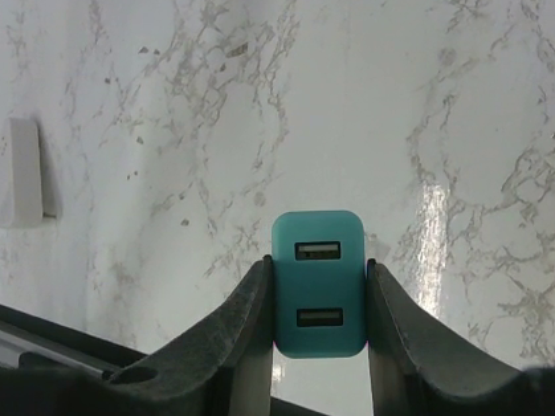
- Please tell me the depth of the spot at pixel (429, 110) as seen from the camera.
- 36.1 centimeters
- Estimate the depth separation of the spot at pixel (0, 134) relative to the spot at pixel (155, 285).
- 11.0 centimeters
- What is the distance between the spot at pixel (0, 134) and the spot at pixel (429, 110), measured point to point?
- 51.9 centimeters
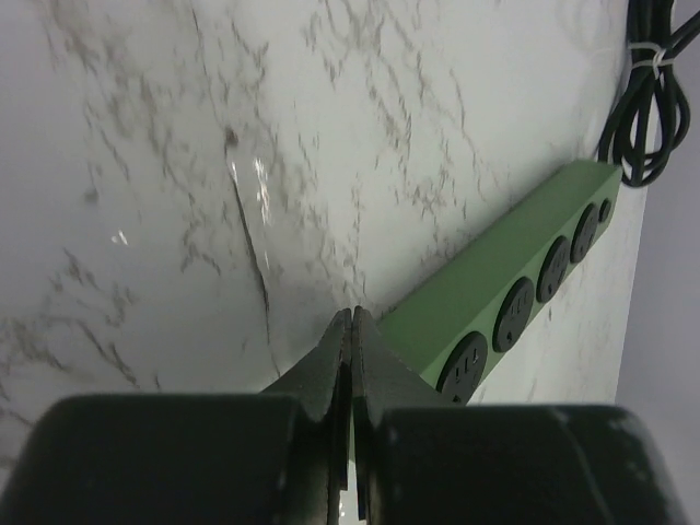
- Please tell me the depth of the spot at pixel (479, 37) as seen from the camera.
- 18.6 centimeters
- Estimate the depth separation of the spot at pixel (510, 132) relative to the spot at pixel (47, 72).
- 14.1 centimeters
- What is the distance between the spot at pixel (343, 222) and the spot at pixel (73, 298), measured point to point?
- 8.3 centimeters
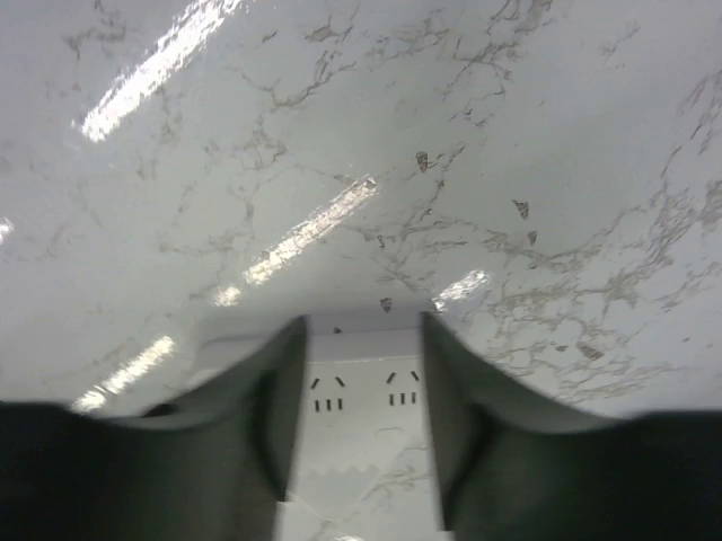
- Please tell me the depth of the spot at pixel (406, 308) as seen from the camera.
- 26.1 centimeters
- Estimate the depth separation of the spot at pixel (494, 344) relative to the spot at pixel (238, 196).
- 6.9 centimeters
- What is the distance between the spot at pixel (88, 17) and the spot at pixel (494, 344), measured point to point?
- 26.5 centimeters
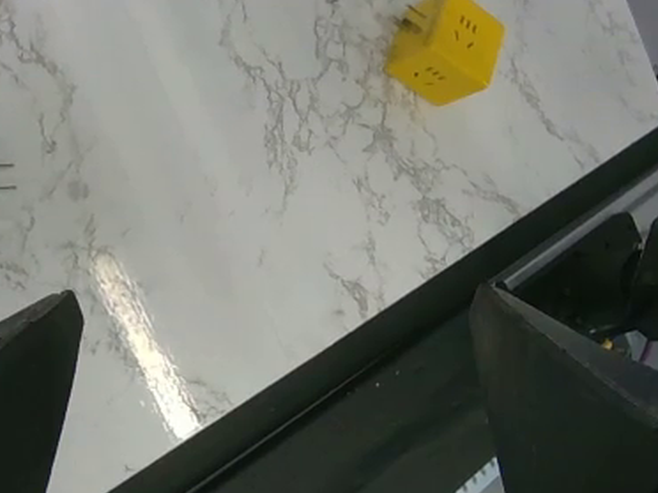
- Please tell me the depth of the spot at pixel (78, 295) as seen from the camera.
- 40.2 centimeters
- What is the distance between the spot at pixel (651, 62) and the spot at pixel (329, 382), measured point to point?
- 55.9 centimeters
